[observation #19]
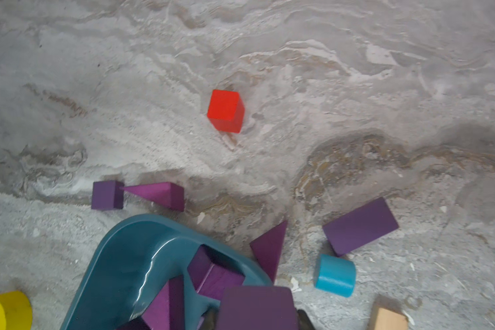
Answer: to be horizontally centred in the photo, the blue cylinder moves left.
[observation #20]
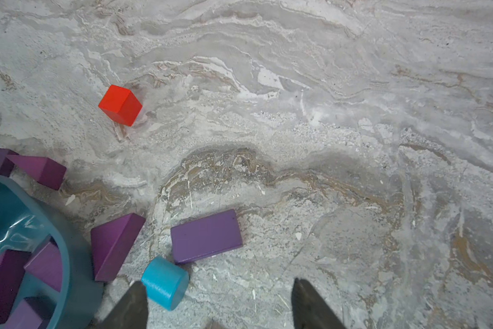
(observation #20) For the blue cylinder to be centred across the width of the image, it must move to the right.
